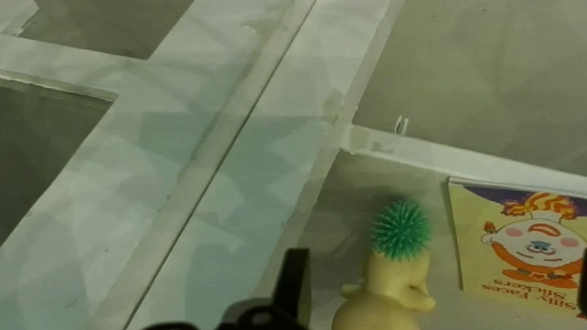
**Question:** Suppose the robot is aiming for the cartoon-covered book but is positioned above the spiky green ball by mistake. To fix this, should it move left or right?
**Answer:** right

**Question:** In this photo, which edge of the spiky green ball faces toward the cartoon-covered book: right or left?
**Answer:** right

